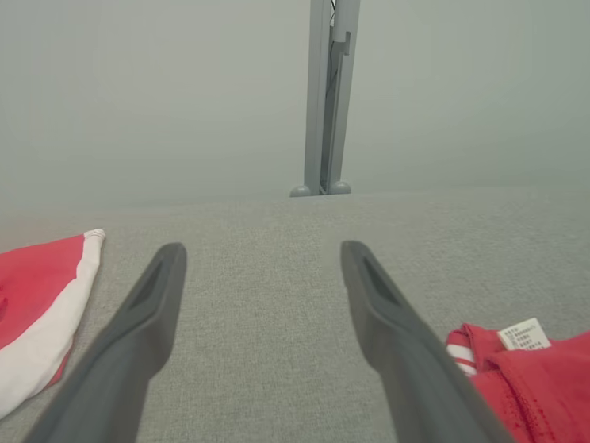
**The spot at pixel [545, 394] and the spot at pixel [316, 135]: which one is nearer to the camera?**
The spot at pixel [545, 394].

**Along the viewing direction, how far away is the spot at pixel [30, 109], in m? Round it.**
~0.60 m.

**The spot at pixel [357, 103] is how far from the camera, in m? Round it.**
~0.68 m.

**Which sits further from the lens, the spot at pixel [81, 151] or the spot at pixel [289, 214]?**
The spot at pixel [81, 151].

